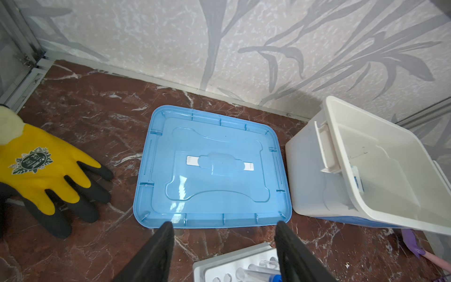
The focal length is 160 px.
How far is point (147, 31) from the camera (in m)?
0.349
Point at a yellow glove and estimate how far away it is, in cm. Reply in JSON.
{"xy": [43, 165], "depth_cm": 24.0}
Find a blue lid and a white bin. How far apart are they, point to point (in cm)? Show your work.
Blue lid: pixel (212, 177), depth ≈ 34.9 cm
White bin: pixel (384, 199), depth ≈ 44.1 cm
Gap across the image ≈ 48.1 cm
Depth gap = 44.1 - 34.9 = 9.2 cm
Total distance = √(gap across the image² + depth gap²) = √(48.1² + 9.2²) = 49.0 cm
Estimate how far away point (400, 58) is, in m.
0.421
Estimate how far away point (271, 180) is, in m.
0.401
